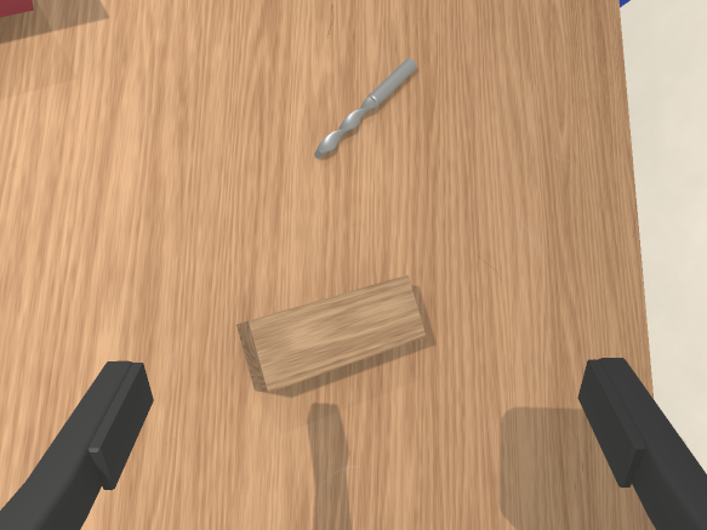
Input: How far away from the viewer does the block at (329, 334) sit? Measure in inches. Digits only.
Output: 9
Input: how much behind the surface at (60, 268) is the surface at (568, 93)
Measure in inches. Digits only.
Output: 5
Input: The surface at (569, 273) or the surface at (107, 209): which one is nearer the camera?
Output: surface at (107, 209)
Input: Q: distance between the block at (329, 334) and the surface at (569, 273)? Measure in inches. Digits only.
Output: 7
Input: What's the spatial distance between the surface at (394, 245) and the surface at (261, 53)? Measure in inches. Digits only.
Output: 5
Input: Quick one: depth of the surface at (261, 53)? Measure in inches. Digits only.
Output: 11
